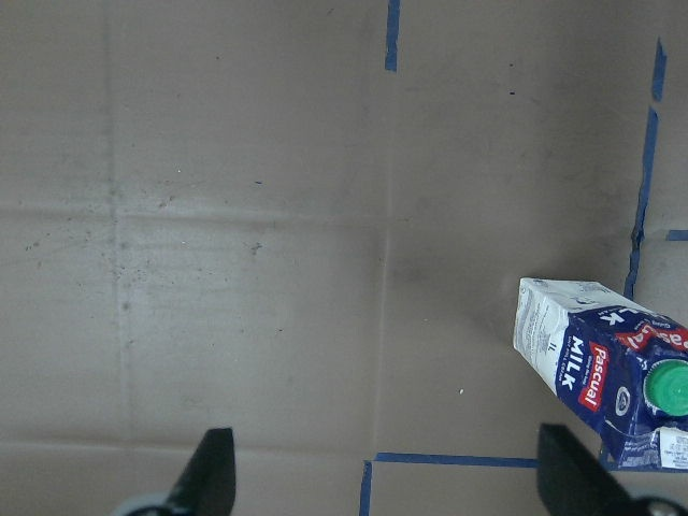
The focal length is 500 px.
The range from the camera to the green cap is 28 centimetres.
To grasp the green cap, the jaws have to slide right.
